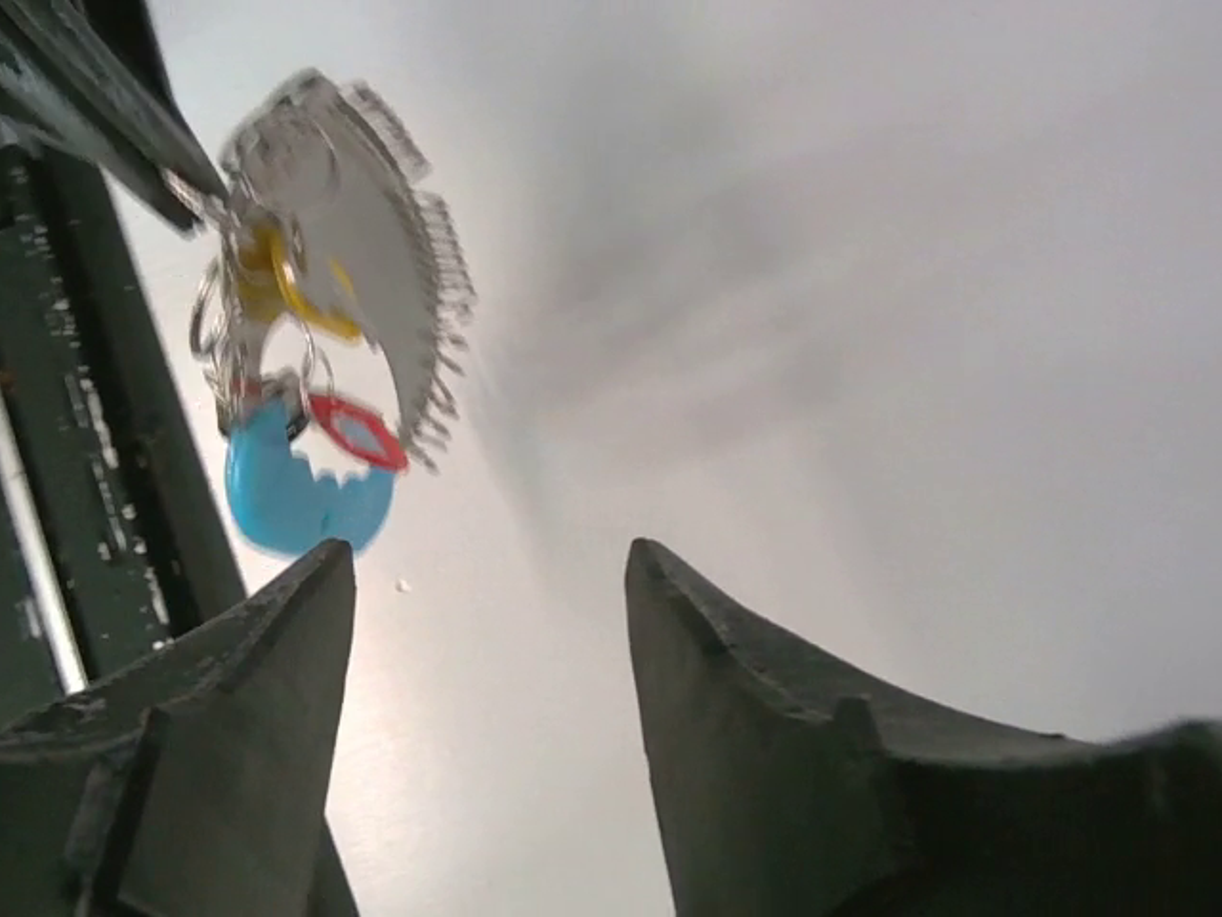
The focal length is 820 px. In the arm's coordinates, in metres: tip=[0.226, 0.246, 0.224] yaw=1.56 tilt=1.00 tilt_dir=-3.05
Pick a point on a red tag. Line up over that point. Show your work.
Red tag: pixel (352, 425)
Spot straight below the gripper: (572, 547)
Error right in the picture ≈ -0.043 m
Error up in the picture ≈ 0.032 m
Picture right, in the arm's axes = (cos(yaw), sin(yaw)) = (cos(1.56), sin(1.56)) = (0.011, 1.000)
Picture up, in the arm's axes = (-sin(yaw), cos(yaw)) = (-1.000, 0.011)
Move = error right × picture right + error up × picture up = -0.043 × (0.011, 1.000) + 0.032 × (-1.000, 0.011) = (-0.032, -0.043) m
New position = tip + move = (0.226, 0.246) + (-0.032, -0.043) = (0.194, 0.203) m
Distance to move = √((-0.032)² + (-0.043)²) = 0.054 m
Lined up before moving (within 0.02 m)? 0.054 ≥ 0.02, so no
